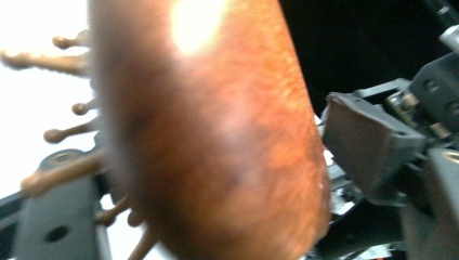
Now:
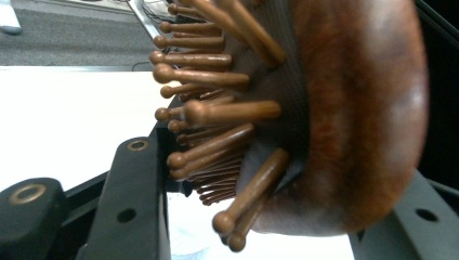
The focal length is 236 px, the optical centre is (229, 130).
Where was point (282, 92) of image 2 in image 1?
moved
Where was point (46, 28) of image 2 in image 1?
out of view
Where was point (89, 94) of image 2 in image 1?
out of view
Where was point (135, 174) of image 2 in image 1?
on the gripper
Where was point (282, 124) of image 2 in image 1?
moved
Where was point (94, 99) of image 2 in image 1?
out of view
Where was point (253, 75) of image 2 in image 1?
moved
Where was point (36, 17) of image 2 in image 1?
out of view
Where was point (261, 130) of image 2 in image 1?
moved
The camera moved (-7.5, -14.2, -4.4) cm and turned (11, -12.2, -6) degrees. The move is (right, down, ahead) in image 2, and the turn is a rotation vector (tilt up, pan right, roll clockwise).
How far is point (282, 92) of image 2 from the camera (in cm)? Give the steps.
Same point in image 1: it moved, so can't triangulate
Depth by eye ≈ 6.3 cm
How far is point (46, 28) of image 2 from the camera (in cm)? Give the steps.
Same point in image 1: out of view, so can't triangulate
Depth by eye ≈ 112.8 cm
